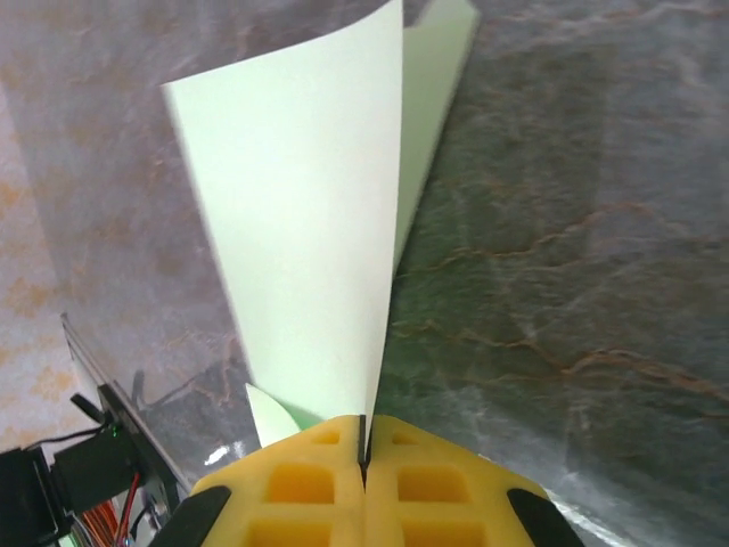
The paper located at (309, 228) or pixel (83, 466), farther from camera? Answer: pixel (83, 466)
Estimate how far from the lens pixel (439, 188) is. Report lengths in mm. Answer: 96 mm
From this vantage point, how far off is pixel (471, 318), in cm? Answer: 9.9 cm
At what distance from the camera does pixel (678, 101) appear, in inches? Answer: 2.5 in
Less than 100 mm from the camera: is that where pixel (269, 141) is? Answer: no
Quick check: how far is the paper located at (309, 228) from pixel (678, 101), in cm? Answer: 10.3 cm
